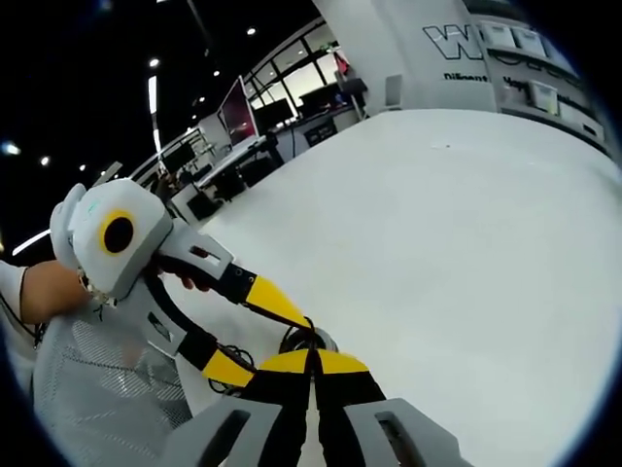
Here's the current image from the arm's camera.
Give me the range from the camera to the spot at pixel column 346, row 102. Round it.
Looks like 196 centimeters.
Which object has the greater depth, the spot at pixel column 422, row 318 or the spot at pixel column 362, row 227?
The spot at pixel column 362, row 227 is the more distant one.
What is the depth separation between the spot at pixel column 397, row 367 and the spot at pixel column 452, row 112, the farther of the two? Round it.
About 44 centimeters.
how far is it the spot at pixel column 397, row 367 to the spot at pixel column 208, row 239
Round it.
Approximately 16 centimeters.
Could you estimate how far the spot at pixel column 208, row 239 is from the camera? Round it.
Roughly 14 centimeters.
